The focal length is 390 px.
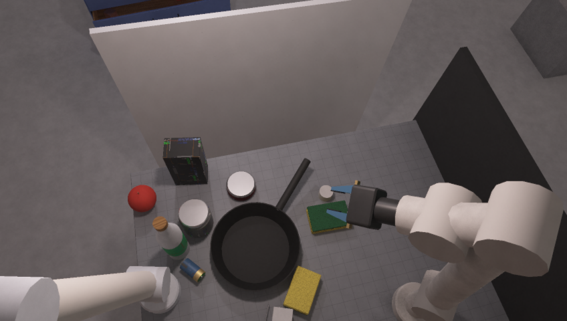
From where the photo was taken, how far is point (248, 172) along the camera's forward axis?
1133 millimetres

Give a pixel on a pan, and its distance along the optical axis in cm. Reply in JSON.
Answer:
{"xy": [257, 243], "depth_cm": 107.0}

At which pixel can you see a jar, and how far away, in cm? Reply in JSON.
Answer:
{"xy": [196, 218], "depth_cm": 99.6}

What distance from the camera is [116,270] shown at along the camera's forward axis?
1.920m

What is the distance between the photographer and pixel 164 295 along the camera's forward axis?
0.869 m

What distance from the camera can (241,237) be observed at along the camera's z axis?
1074 mm

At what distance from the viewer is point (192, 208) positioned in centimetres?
100.8

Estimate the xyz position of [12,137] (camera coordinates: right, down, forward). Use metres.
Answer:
(-1.560, -0.133, 2.217)

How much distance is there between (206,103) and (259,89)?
0.201 metres

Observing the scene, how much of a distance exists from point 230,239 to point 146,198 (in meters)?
0.253

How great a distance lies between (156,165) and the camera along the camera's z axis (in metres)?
2.190

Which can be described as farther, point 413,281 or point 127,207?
point 127,207

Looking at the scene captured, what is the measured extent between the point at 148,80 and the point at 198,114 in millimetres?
268

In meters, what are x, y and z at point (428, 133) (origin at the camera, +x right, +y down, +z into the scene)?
(0.464, -0.087, 1.234)

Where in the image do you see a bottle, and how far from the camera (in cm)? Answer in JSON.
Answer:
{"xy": [170, 238], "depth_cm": 90.2}

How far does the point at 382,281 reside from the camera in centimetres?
104.7

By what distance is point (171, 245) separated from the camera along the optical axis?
3.013ft

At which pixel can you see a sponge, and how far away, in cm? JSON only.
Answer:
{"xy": [302, 290], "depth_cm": 99.4}

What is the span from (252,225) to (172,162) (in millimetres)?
281

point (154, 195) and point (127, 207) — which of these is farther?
point (127, 207)

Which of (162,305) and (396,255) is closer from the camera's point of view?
(162,305)
